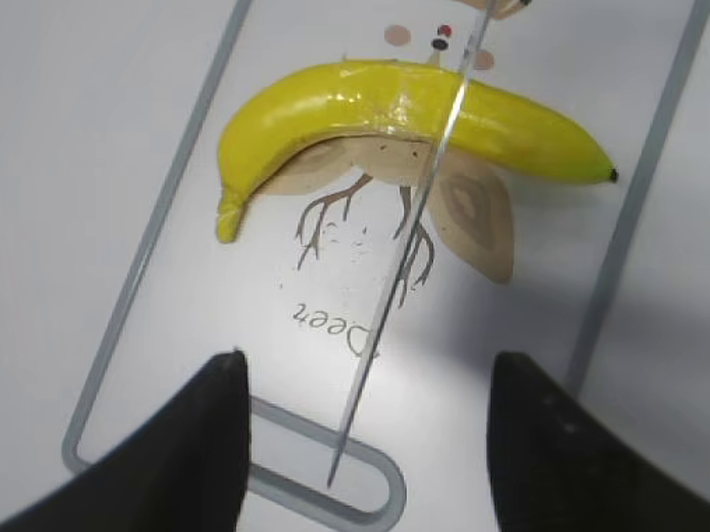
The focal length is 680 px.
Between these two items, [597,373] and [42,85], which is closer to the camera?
[597,373]

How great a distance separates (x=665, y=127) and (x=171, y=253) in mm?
249

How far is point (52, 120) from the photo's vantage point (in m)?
0.374

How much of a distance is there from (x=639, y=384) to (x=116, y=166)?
0.925 ft

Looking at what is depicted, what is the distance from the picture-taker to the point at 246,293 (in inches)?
13.70

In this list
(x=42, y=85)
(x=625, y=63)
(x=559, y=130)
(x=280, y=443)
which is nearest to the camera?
(x=559, y=130)

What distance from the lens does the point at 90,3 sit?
0.372 m

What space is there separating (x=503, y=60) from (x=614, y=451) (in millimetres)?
273

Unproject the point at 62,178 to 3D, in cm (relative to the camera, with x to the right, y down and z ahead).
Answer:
(-15.9, -4.8, 37.2)

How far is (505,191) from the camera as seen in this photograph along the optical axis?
12.83 inches

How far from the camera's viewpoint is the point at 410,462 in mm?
331

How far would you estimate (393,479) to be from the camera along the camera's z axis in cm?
33.2

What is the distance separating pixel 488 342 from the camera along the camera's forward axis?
12.84 inches

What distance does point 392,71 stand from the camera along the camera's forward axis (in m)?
0.310

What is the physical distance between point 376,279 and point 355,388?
54mm

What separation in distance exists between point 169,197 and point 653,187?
9.35 inches

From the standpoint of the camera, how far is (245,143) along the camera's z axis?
321mm

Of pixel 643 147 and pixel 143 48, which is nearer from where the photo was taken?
pixel 643 147

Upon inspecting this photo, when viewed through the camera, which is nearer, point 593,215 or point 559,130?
point 559,130

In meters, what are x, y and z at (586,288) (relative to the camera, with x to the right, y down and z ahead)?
(0.107, 0.010, 0.319)

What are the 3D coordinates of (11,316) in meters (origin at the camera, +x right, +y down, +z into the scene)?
(-0.185, 0.027, 0.375)

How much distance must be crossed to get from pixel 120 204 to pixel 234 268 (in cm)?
7.3

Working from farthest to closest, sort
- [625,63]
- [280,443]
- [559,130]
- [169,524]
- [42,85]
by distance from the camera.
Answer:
[42,85] > [280,443] > [625,63] > [559,130] > [169,524]
